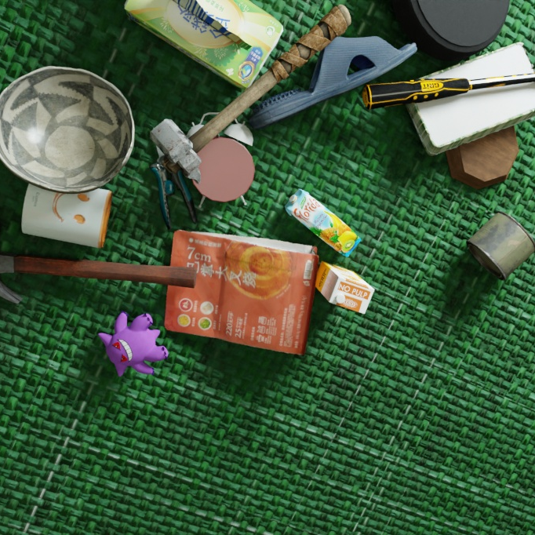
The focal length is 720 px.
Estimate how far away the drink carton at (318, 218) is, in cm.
111.4
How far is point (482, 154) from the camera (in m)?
1.145
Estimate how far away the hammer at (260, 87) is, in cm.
96.0
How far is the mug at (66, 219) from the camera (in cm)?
99.9
